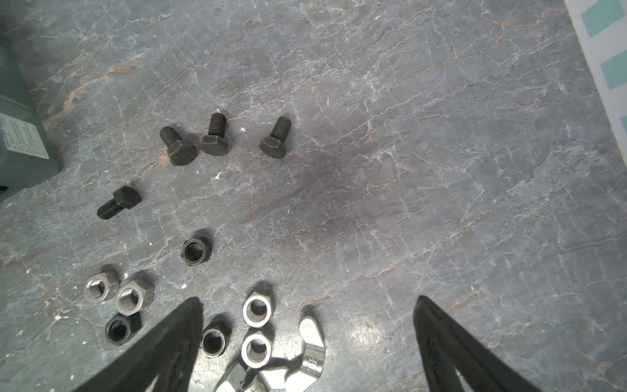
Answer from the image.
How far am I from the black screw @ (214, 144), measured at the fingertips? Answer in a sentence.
From the end effector fingertips to the black screw @ (214, 144) it is 5.9 inches.
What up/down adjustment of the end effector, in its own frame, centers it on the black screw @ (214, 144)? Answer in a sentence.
In gripper coordinates, the vertical correction needed to align with the black screw @ (214, 144) is 1.3 inches up.
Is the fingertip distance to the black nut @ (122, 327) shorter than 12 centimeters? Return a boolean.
False
